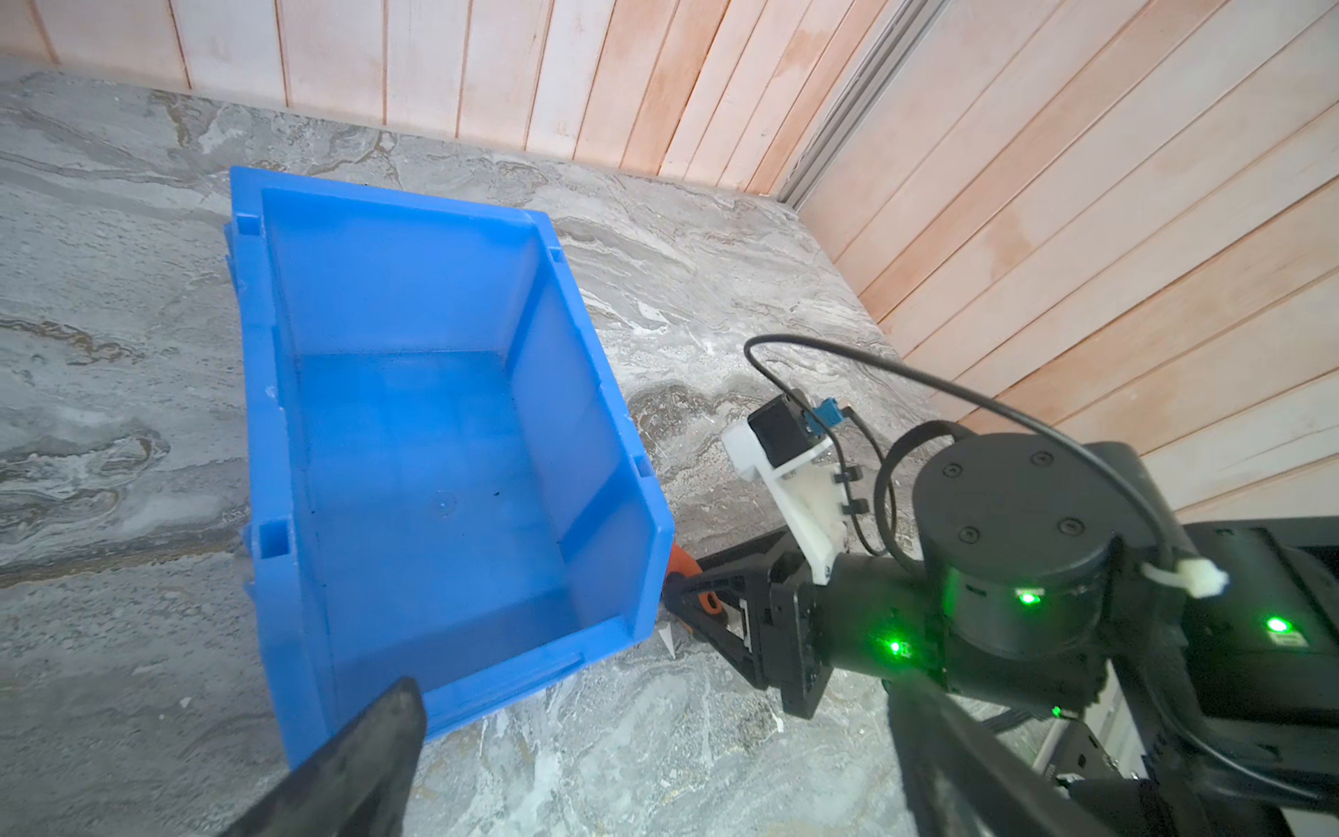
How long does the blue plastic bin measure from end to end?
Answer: 0.234 m.
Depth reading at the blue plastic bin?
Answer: 0.289 m.
